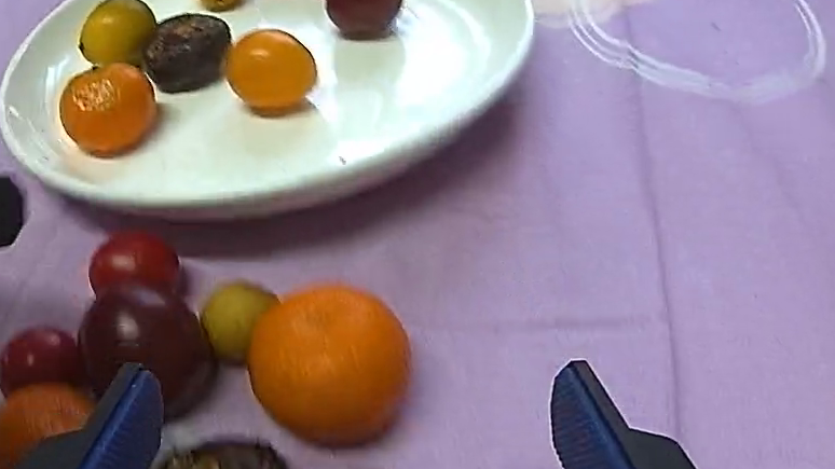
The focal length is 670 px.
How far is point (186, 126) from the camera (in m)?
0.292
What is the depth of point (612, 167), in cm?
25.2
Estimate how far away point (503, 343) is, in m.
0.205
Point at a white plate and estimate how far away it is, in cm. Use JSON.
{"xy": [387, 101], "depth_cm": 29.0}
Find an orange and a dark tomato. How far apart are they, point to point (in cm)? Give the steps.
Orange: pixel (328, 354), depth ~ 17.1 cm
Dark tomato: pixel (129, 257), depth ~ 21.2 cm
Gap across the image ~ 7.2 cm
Depth gap = 21.2 - 17.1 = 4.1 cm
Straight-line distance = sqrt(gap across the image**2 + depth gap**2) = sqrt(7.2**2 + 4.1**2) = 8.3 cm
